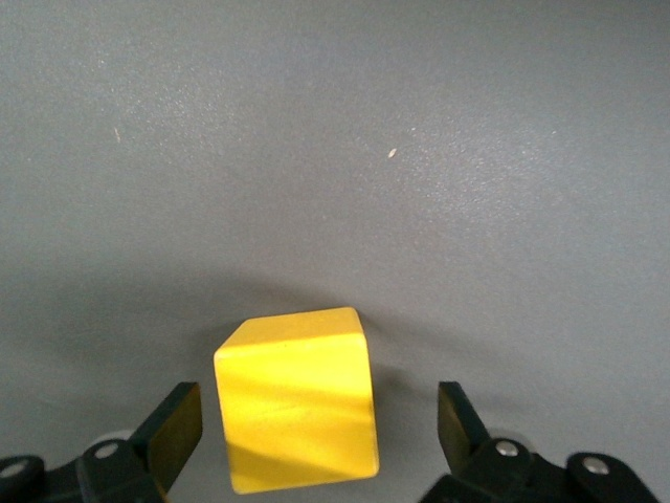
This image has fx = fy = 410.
[request] How far off is the spot at 590,250 from whoever took this picture? Answer in cm. Use a full sentence.
[reply] The spot at 590,250 sits 18.6 centimeters from the camera.
[request] Please verify whether the lens is less than 26 centimeters from the spot at 139,247. (Y/N)
[reply] Y
[request] Range to the spot at 446,143? Answer in cm. Use a full sentence.
[reply] As far as I can tell, the spot at 446,143 is 18.1 centimeters from the camera.
[request] Along the viewing direction, how far away is the spot at 471,386? Answer in cm. Use a full sentence.
[reply] Along the camera's viewing axis, the spot at 471,386 is 18.5 centimeters out.
[request] Depth of the spot at 110,300 from the viewer? Answer in cm. Use a full sentence.
[reply] From where the picture was taken, the spot at 110,300 is about 17.7 centimeters away.
[request] Work out how far the spot at 231,196 is from the camera's viewpoint. Answer in cm. Use a full sentence.
[reply] The spot at 231,196 is at a depth of 17.8 centimeters.
[request] What's the depth of the spot at 22,348 in this frame? Answer in cm. Use a full sentence.
[reply] The distance from the camera to the spot at 22,348 is 17.6 centimeters.
